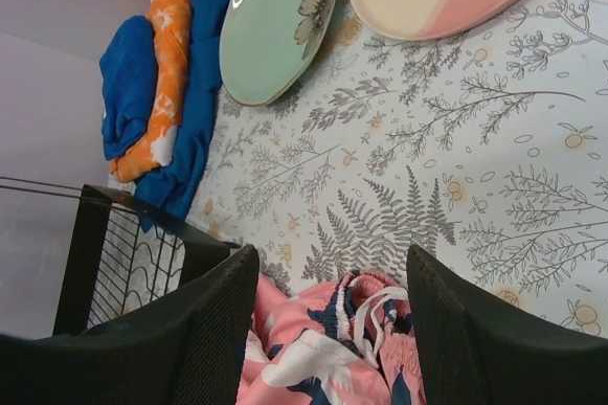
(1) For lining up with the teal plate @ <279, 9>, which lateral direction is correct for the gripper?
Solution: left
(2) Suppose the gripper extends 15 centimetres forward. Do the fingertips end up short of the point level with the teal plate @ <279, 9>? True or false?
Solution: true
